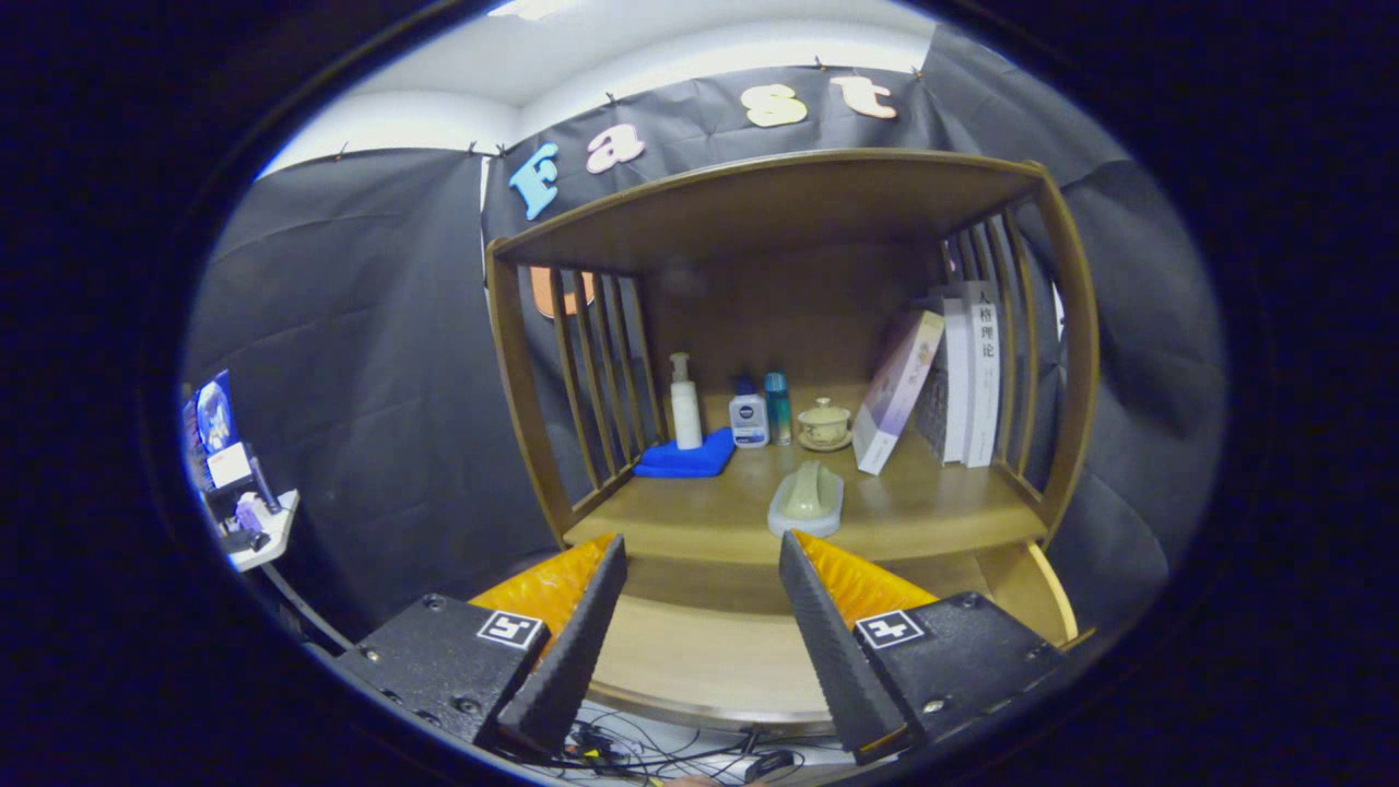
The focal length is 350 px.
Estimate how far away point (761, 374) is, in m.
0.599
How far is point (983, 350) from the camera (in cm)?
32.2
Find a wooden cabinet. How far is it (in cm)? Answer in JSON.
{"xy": [514, 361], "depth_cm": 32.8}
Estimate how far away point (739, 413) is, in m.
0.579
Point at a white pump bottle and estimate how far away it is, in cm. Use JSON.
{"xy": [685, 407], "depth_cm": 59.7}
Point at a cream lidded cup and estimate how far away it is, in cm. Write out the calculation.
Location: (824, 424)
Opposite edges: (796, 426), (851, 423)
Apparent size = sqrt((851 - 796)^2 + (426 - 423)^2) = 55 px
Physical size ≈ 8.6 cm
Depth = focal length * physical size / apparent size = 350 * 8.6 / 55 = 54.7 cm
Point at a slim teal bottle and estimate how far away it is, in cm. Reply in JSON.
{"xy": [777, 407], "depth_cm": 57.0}
